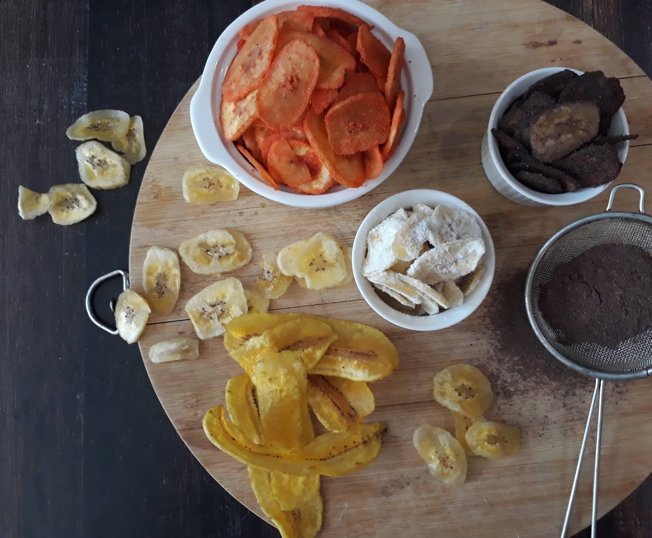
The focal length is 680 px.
* **point-to-point distance the white bowl rim at <402, 317>–the dried banana slice at <216, 252> (millimetres):** 127
* **estimated width of the small white bowl at <501, 169> (millimetres):** 85
* **the white bowl rim at <402, 317> measured width (millimetres):** 83
* **the sugar-dusted banana chip at <448, 261> grasp width (millimetres):** 21
* **approx. length of the dried banana slice at <216, 252> (millimetres):** 45
* **the dried banana slice at <216, 252> aperture needed (millimetres):** 28
* **physical length of the sugar-dusted banana chip at <448, 261> (millimetres):** 45
